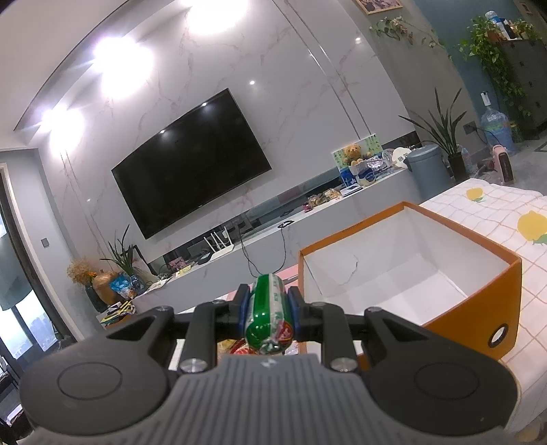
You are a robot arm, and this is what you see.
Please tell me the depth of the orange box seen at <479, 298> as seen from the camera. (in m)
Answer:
0.14
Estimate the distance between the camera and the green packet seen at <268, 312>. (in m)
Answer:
0.10
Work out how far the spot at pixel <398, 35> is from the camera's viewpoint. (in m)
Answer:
1.46
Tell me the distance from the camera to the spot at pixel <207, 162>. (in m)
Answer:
1.78
